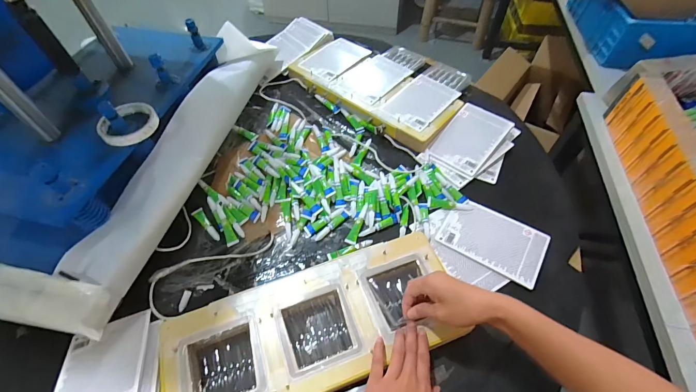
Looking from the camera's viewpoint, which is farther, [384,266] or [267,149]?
[267,149]

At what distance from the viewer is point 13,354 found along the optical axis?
0.482 m

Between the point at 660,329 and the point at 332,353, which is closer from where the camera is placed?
the point at 332,353

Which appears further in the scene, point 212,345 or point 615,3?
point 615,3

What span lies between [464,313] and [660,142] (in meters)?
0.520

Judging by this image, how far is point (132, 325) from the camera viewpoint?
19.60 inches

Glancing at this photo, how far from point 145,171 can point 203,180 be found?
0.116 metres

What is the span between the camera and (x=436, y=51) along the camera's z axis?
2.246 metres

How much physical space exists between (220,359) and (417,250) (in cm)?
33.1

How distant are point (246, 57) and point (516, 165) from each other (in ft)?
2.095

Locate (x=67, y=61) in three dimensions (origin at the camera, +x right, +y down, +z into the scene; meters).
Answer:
(-0.463, -0.221, 0.536)

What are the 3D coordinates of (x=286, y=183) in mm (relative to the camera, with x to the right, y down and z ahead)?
(-119, -24, 633)

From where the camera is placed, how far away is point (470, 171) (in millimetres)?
655

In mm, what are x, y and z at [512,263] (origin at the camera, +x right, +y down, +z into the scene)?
(273, 112, 540)

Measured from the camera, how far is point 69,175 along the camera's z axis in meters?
0.482

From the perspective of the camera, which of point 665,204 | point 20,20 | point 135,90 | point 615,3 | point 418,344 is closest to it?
point 418,344

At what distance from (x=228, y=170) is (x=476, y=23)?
226.2 centimetres

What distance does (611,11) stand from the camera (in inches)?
33.21

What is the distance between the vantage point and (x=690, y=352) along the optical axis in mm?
474

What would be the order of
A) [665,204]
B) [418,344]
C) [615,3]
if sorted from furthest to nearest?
1. [615,3]
2. [665,204]
3. [418,344]

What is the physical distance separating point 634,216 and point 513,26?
2.142m

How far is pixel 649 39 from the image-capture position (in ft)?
2.657

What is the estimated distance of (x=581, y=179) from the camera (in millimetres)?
1247
